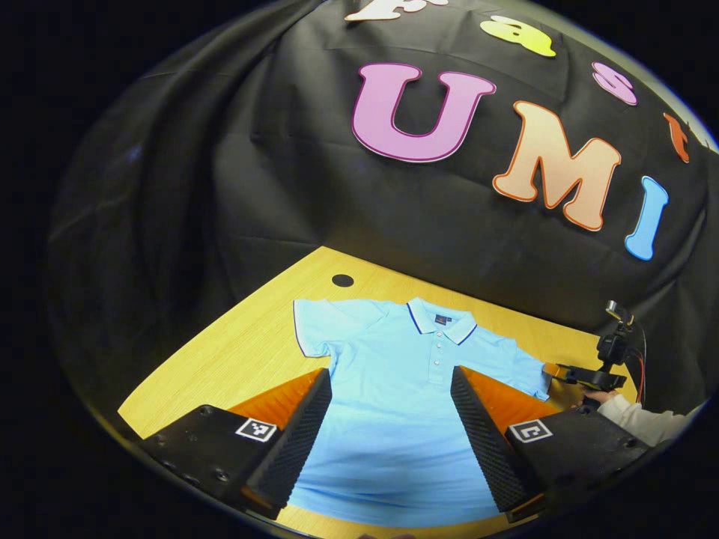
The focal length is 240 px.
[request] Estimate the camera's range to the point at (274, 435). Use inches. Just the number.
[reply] 2.7
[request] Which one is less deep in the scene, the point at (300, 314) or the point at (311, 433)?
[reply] point at (311, 433)
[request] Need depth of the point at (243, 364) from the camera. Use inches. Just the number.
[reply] 12.2
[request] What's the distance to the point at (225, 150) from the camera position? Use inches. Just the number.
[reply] 21.8
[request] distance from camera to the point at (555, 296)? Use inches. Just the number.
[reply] 19.5
